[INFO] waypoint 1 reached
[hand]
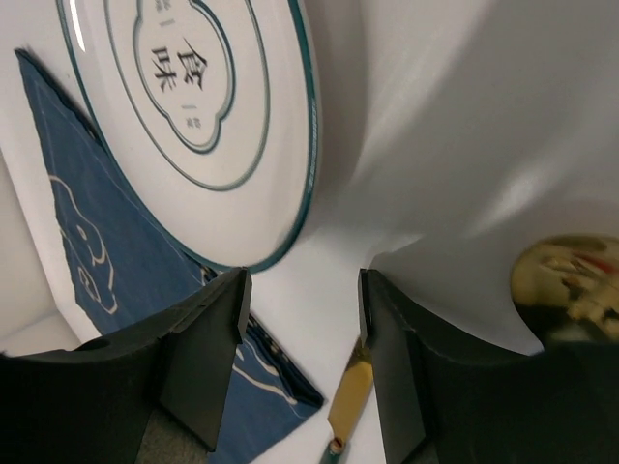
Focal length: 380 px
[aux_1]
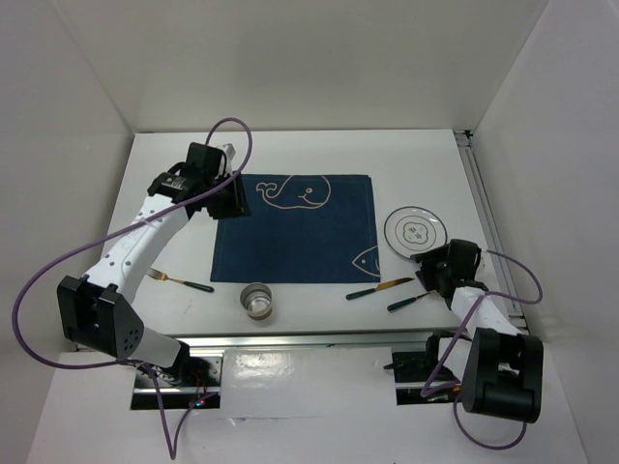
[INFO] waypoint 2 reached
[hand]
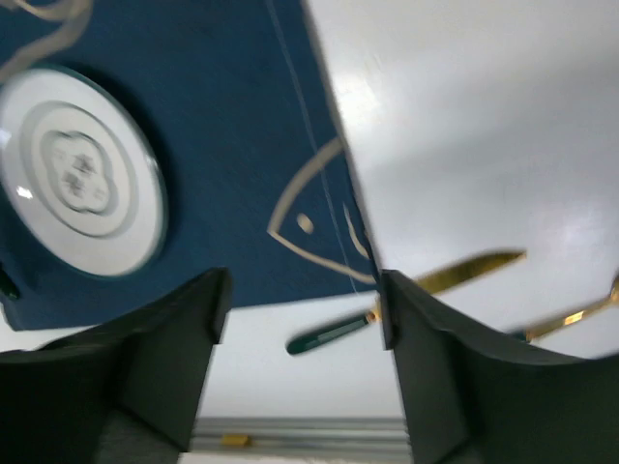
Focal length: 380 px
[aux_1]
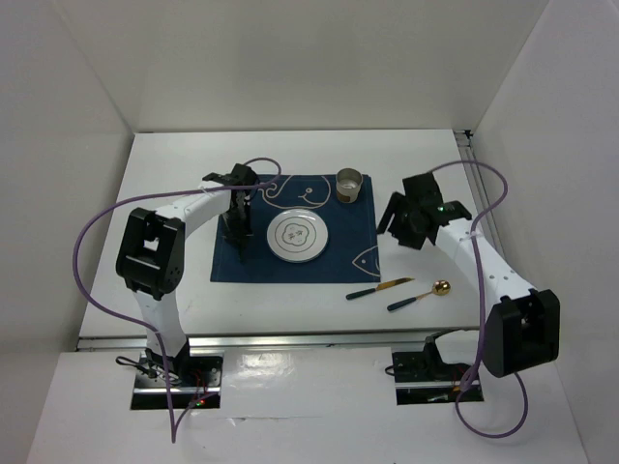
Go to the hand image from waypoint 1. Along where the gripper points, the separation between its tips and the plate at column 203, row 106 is 0.069 m.
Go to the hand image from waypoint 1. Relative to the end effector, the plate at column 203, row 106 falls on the left.
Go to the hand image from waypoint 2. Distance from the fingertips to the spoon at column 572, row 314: 0.194 m.
